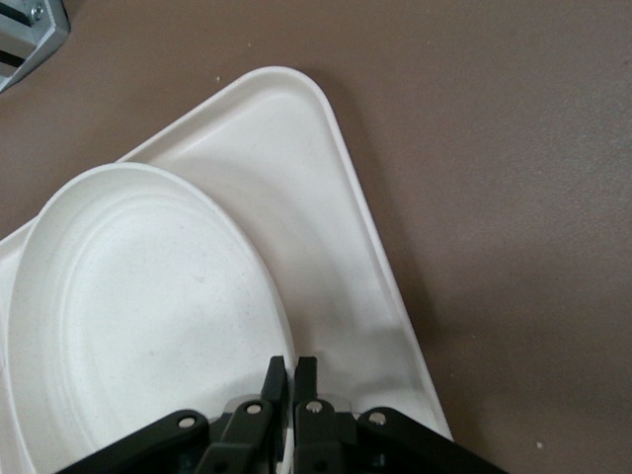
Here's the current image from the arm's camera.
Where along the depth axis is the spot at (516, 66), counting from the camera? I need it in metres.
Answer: 0.138 metres.
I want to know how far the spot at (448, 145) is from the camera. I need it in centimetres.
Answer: 14.8 centimetres from the camera.
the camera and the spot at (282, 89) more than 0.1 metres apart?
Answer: Yes.
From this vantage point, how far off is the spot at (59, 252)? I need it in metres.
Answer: It's roughly 0.222 metres from the lens.
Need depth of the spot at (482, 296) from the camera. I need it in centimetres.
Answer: Roughly 14.3 centimetres from the viewpoint.
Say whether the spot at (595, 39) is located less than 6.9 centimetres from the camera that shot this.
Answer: No.
